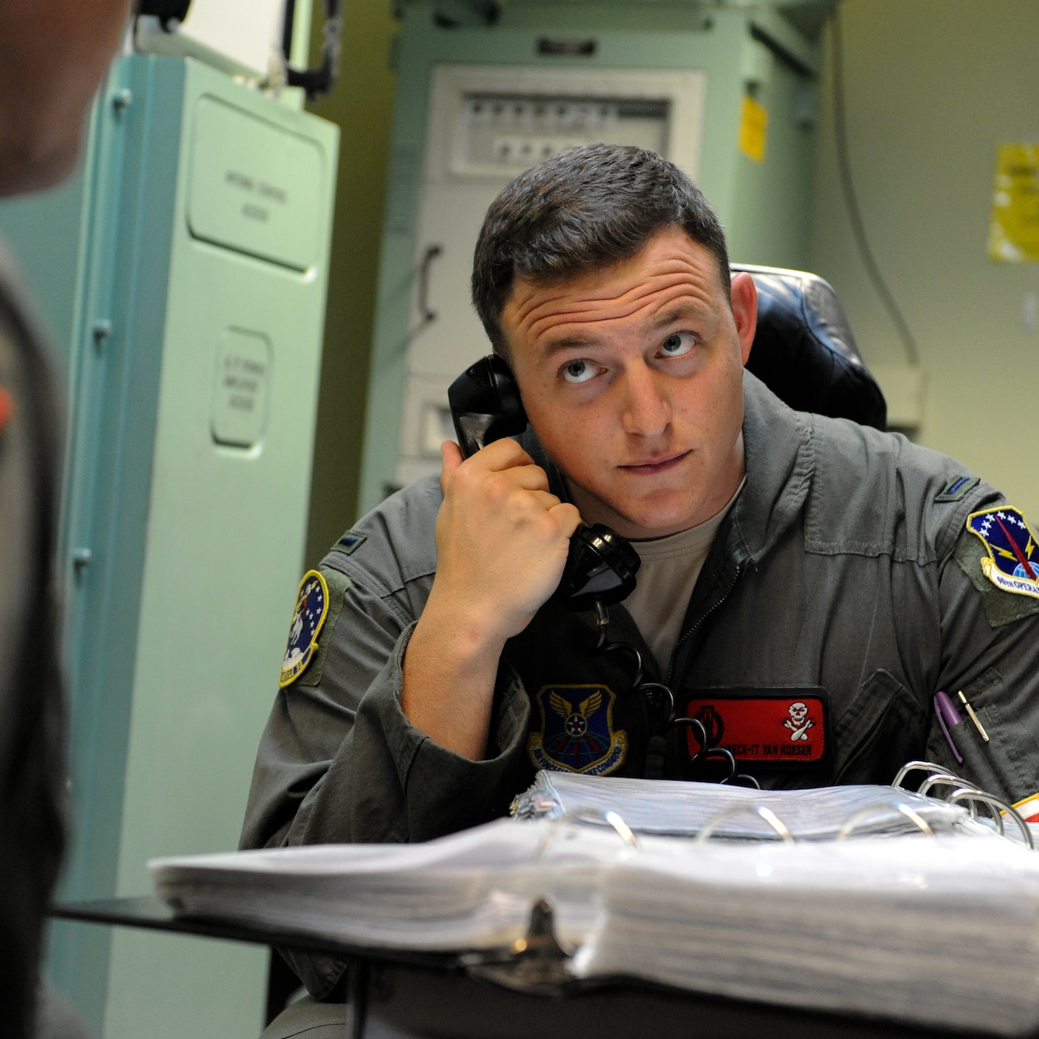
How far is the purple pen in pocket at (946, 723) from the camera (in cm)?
127.1
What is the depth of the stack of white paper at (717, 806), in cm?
91.1
